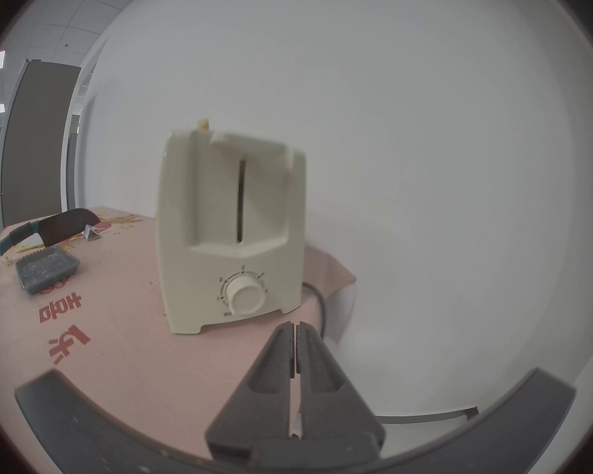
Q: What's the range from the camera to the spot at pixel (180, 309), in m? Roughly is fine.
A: 0.12
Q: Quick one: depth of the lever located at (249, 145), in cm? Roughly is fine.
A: 12
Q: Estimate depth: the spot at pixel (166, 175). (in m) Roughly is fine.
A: 0.10
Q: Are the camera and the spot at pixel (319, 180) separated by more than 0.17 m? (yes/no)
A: Yes.
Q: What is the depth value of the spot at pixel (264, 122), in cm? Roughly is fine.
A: 35
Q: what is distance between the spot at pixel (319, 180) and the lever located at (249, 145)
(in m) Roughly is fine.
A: 0.25
